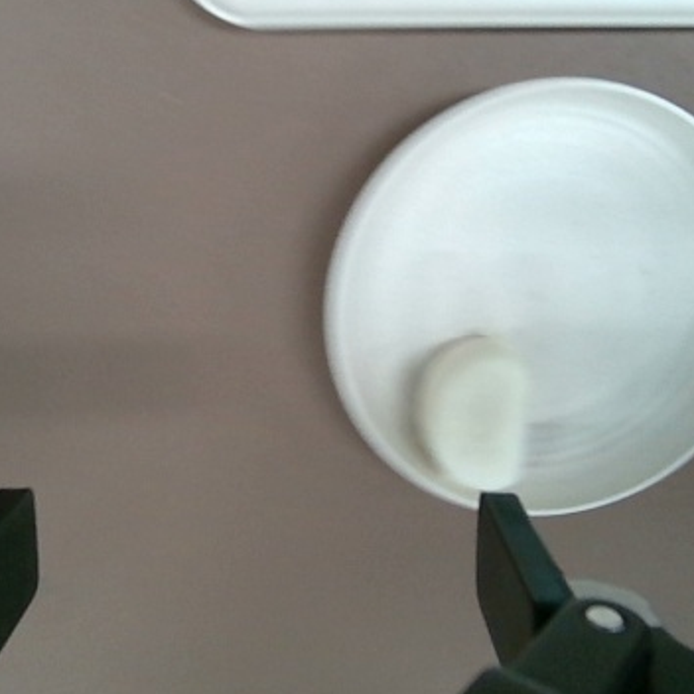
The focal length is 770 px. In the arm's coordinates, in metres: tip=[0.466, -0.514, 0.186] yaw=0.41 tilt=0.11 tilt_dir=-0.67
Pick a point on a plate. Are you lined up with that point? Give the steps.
Plate: at (614, 243)
Where the gripper would land: (259, 310)
Offset right in the picture: about 0.162 m
Offset up in the picture: about 0.028 m
Picture right, in the arm's axes = (cos(yaw), sin(yaw)) = (cos(0.41), sin(0.41)) = (0.917, 0.399)
Picture up, in the arm's axes = (-sin(yaw), cos(yaw)) = (-0.399, 0.917)
Move = offset right * picture right + offset up * picture up = 0.162 * (0.917, 0.399) + 0.028 * (-0.399, 0.917) = (0.137, 0.090) m
Target = tip + move = (0.466, -0.514) + (0.137, 0.090) = (0.603, -0.424) m
Length of the move = sqrt(0.137^2 + 0.090^2) = 0.164 m
Lined up (within 0.02 m)? 0.164 >= 0.02, so no
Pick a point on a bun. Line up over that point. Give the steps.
Bun: at (470, 407)
Where the gripper would land: (259, 310)
Offset right in the picture: about 0.088 m
Offset up in the picture: about -0.034 m
Picture right, in the arm's axes = (cos(yaw), sin(yaw)) = (cos(0.41), sin(0.41)) = (0.917, 0.399)
Picture up, in the arm's axes = (-sin(yaw), cos(yaw)) = (-0.399, 0.917)
Move = offset right * picture right + offset up * picture up = 0.088 * (0.917, 0.399) + (-0.034) * (-0.399, 0.917) = (0.094, 0.004) m
Target = tip + move = (0.466, -0.514) + (0.094, 0.004) = (0.560, -0.510) m
Length of the move = sqrt(0.094^2 + 0.004^2) = 0.094 m
Already lined up (within 0.02 m)? 0.094 >= 0.02, so no
